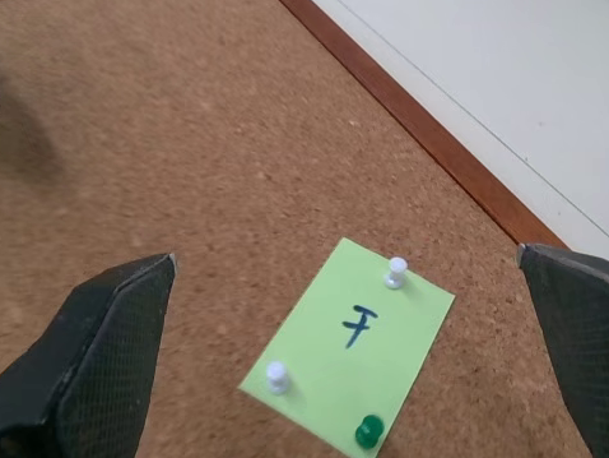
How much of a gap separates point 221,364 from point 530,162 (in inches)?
7.41

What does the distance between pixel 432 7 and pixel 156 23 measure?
0.19 metres

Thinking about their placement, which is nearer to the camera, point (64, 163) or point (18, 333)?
point (18, 333)

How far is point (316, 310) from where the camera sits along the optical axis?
0.19 m

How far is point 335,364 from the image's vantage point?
18.1 cm

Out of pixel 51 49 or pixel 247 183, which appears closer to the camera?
pixel 247 183

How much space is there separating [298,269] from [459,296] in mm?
65

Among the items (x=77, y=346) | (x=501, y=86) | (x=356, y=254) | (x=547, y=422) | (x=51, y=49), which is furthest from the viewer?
(x=501, y=86)

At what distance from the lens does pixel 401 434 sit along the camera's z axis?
169 mm

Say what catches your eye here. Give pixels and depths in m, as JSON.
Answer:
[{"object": "green note", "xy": [348, 348], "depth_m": 0.185}]

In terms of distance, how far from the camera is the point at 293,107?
25.7 centimetres

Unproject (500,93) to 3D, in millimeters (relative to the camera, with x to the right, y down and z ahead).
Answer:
(115, -80, 291)

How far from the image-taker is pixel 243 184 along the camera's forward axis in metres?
0.23

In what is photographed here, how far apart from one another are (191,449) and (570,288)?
0.415ft

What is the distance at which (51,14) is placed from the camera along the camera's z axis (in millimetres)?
287

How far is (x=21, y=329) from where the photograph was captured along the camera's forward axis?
177 mm

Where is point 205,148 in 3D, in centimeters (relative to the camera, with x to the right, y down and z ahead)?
(-4.7, -3.8, 23.5)

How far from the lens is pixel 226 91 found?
10.24 inches
